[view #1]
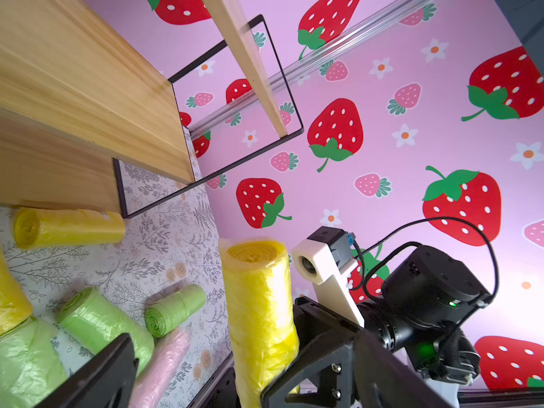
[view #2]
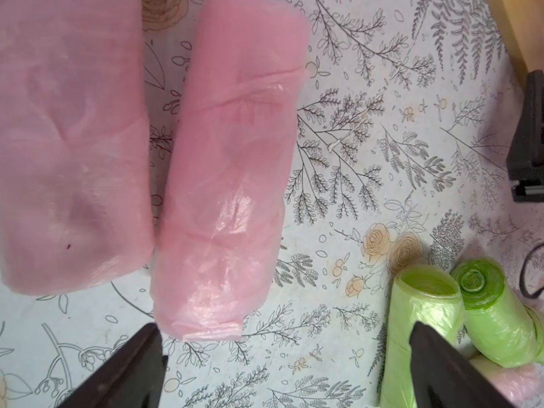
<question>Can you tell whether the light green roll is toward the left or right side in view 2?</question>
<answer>right</answer>
